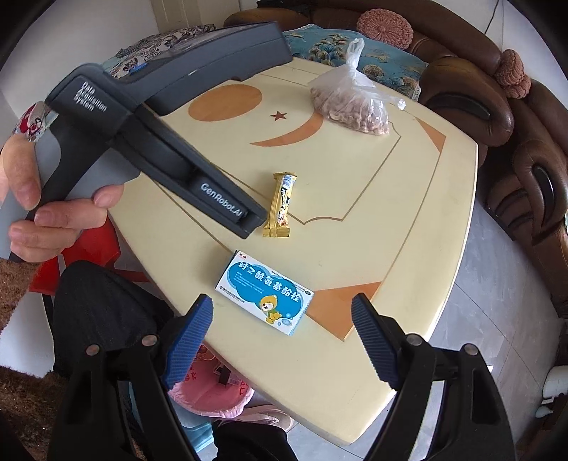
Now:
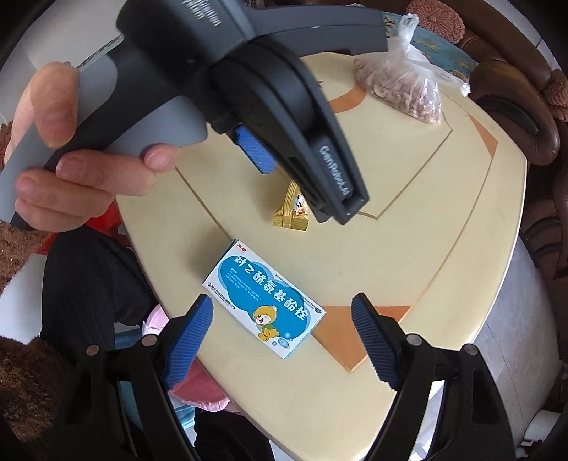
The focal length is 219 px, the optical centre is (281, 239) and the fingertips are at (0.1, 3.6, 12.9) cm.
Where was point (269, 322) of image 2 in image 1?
[273, 308]
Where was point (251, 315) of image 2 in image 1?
[257, 305]
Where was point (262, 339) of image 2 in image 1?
[268, 322]
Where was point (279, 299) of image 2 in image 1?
[277, 289]
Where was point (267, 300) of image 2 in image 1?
[268, 291]
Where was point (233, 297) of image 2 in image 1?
[241, 294]
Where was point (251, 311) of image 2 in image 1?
[257, 302]
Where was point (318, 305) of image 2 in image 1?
[307, 288]
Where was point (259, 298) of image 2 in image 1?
[262, 291]
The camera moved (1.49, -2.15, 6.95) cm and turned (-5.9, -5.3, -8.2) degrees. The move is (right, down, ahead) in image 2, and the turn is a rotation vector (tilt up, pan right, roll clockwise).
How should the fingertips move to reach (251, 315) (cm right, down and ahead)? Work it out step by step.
In image 1: (257, 305)
Lens distortion: small
With the camera's turn undone = (257, 305) rotated by (5.9, 5.3, 8.2) degrees = (270, 278)
Parallax in y = 278 - 315 = -37 px
Pixels from centre = 278 - 239 = 39 px
Depth = (focal length · move down - pixels from centre · move ahead) / parallax = (219 · (-2.15) - 39 · 6.95) / (-37) = (-470.85 - 271.05) / (-37) = -741.9 / (-37) = 20.1 cm
Right of the camera ≈ -2.9 cm
Down from the camera ≈ 7.4 cm
Offset = (right, down, depth) - fingertips = (-2.9, 7.4, 20.1) - (0.1, 3.6, 12.9) = (-3.0, 3.8, 7.2) cm
Between the fingers? no
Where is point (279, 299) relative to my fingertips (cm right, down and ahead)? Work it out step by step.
In image 1: (277, 289)
Lens distortion: small
With the camera's turn undone = (277, 289) rotated by (5.9, 5.3, 8.2) degrees = (292, 266)
Parallax in y = 266 - 299 = -33 px
Pixels from centre = 266 - 239 = 27 px
Depth = (focal length · move down - pixels from centre · move ahead) / parallax = (219 · (-2.15) - 27 · 6.95) / (-33) = (-470.85 - 187.65) / (-33) = -658.5 / (-33) = 20.0 cm
Right of the camera = (x - centre x) · depth / focal length = (279 - 281) · 20.0 / 219 = -0.2 cm
Down from the camera = (y - centre y) · depth / focal length = (299 - 239) · 20.0 / 219 = 5.5 cm
Offset = (right, down, depth) - fingertips = (-0.2, 5.5, 20.0) - (0.1, 3.6, 12.9) = (-0.3, 1.9, 7.1) cm
Between the fingers? no
